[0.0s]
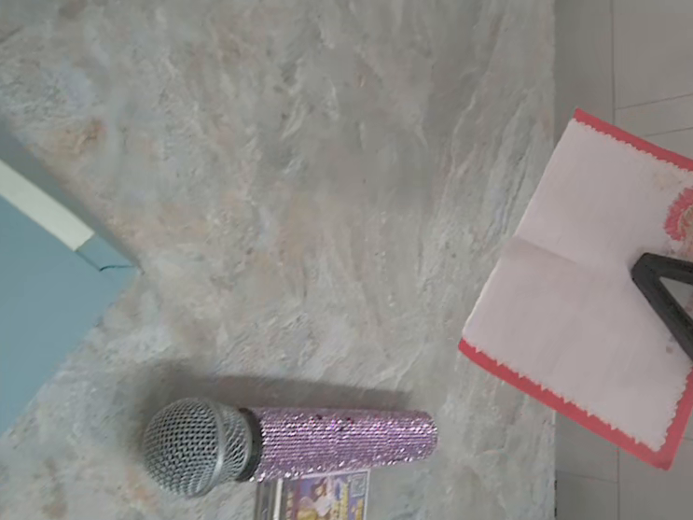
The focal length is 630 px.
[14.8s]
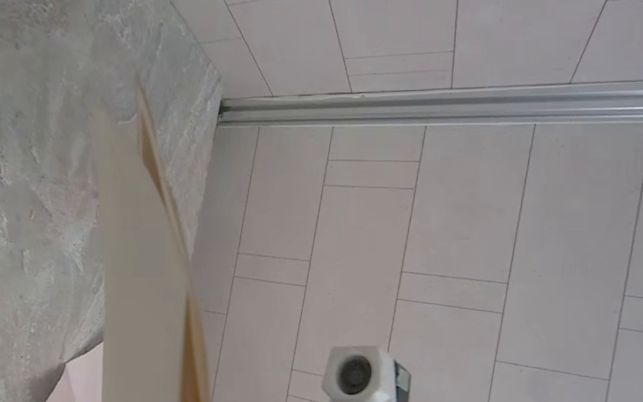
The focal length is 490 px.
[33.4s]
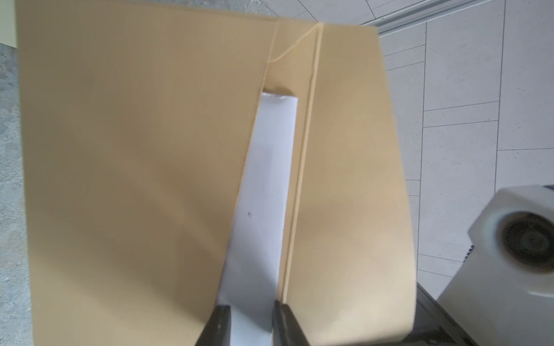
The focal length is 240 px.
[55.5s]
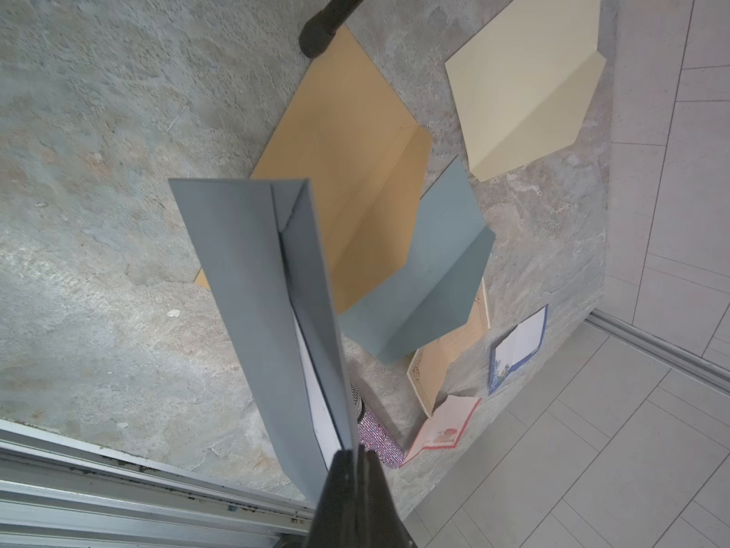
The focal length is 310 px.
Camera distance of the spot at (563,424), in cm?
Close to 68.8 cm.
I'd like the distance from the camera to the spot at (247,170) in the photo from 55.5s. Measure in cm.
Roughly 23.5 cm from the viewpoint.
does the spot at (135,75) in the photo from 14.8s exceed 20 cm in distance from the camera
Yes.
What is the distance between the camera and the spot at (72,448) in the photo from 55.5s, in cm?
Close to 25.1 cm.
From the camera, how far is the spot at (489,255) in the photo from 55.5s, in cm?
Roughly 40.4 cm.
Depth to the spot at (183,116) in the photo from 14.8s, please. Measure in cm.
Depth: 68.2 cm.
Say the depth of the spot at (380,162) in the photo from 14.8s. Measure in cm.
Roughly 78.0 cm.
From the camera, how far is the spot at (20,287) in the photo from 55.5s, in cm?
The spot at (20,287) in the photo from 55.5s sits about 19.1 cm away.
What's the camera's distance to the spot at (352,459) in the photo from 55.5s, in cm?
Approximately 8.3 cm.
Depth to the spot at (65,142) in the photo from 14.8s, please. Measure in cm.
The spot at (65,142) in the photo from 14.8s sits about 45.9 cm away.
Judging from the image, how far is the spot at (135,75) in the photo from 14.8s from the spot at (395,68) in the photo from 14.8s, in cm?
It's about 33.3 cm.
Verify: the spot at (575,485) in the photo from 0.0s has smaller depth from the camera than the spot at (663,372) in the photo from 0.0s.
No.
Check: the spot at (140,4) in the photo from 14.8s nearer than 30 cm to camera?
No.
